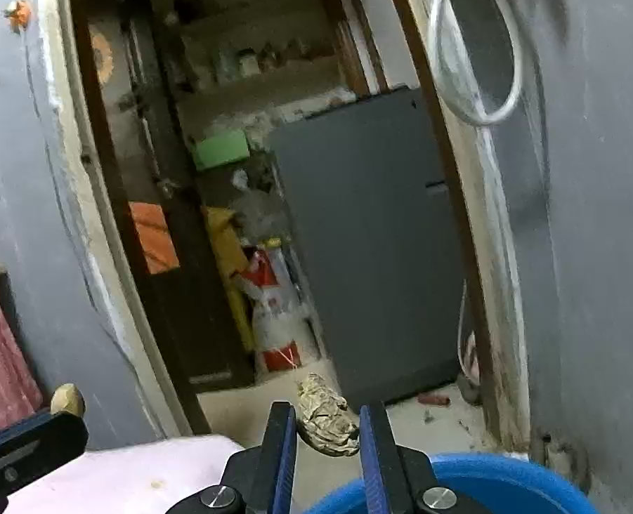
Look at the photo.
[INFO] viewer distance to the point at (520,119): 0.71 m
[INFO] the point at (147,175) z distance from camera: 1.52 m
[INFO] the point at (390,34) depth from viewpoint: 1.44 m
[INFO] depth reading for the point at (262,417): 1.37 m
